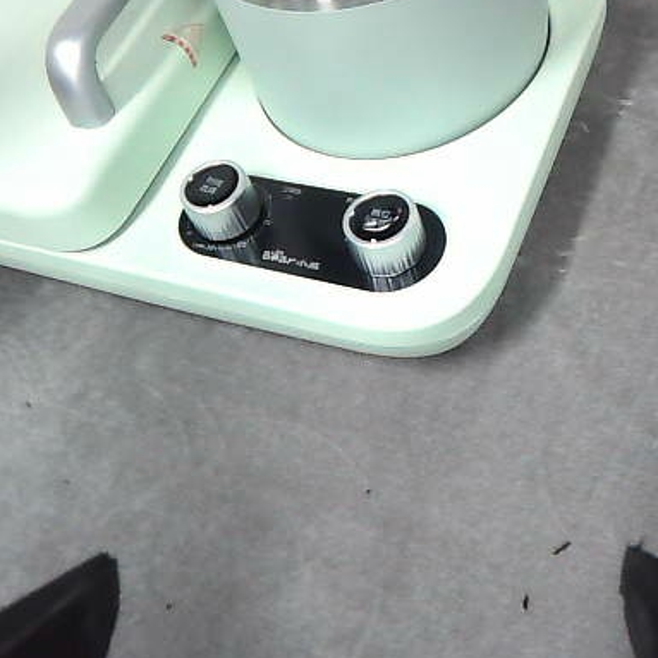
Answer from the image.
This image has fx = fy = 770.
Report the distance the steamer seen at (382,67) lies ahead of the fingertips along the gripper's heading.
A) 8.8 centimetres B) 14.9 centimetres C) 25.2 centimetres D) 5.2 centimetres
C
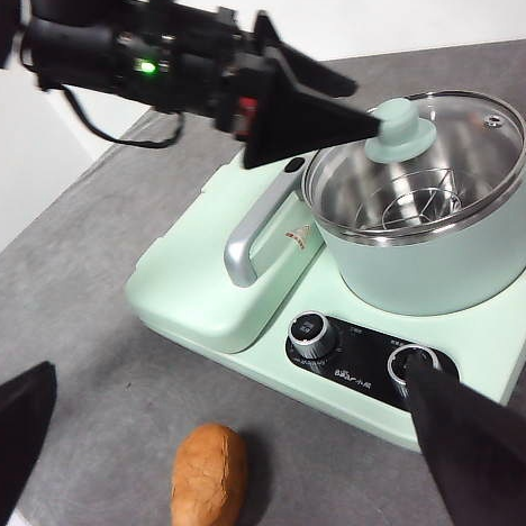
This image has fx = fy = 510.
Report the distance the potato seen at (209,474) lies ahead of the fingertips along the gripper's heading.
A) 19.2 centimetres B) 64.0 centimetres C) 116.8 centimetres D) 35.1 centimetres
A
